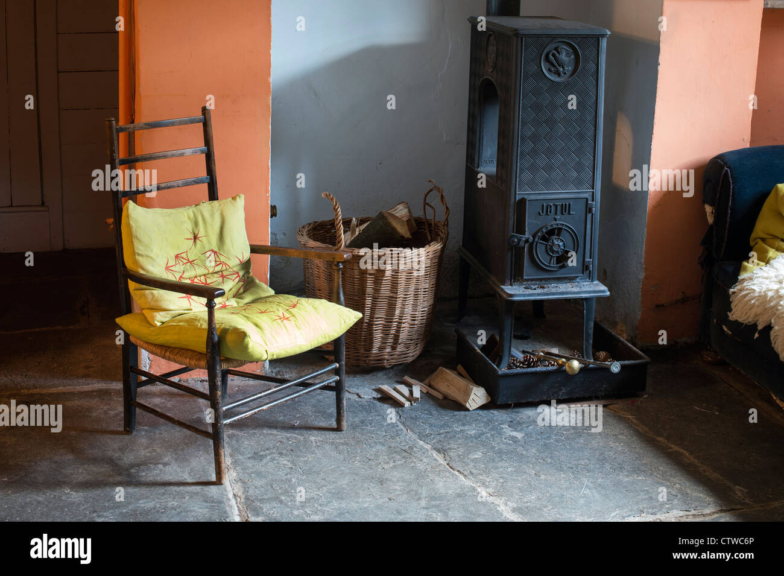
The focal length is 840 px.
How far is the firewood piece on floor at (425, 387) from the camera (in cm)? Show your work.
Opposite edges: (403, 377), (443, 398)
Real size ≈ 19.3 cm
Size in the image = √((443 - 403)² + (398 - 377)²) = 45 px
Depth = focal length · real size / size in the image = 840 · 19.3 / 45 = 360.3 cm
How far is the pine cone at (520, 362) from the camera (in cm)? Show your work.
Opposite edges: (508, 363), (539, 361)
Real size ≈ 13.2 cm
Size in the image = √((539 - 508)² + (363 - 361)²) = 31 px
Depth = focal length · real size / size in the image = 840 · 13.2 / 31 = 357.7 cm
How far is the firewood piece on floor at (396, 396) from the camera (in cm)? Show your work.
Opposite edges: (379, 385), (410, 406)
Real size ≈ 15.3 cm
Size in the image = √((410 - 379)² + (406 - 385)²) = 37 px
Depth = focal length · real size / size in the image = 840 · 15.3 / 37 = 347.4 cm
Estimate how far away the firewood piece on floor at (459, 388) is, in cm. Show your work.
Opposite edges: (433, 373), (485, 404)
Real size ≈ 25.1 cm
Size in the image = √((485 - 433)² + (404 - 373)²) = 61 px
Depth = focal length · real size / size in the image = 840 · 25.1 / 61 = 345.6 cm
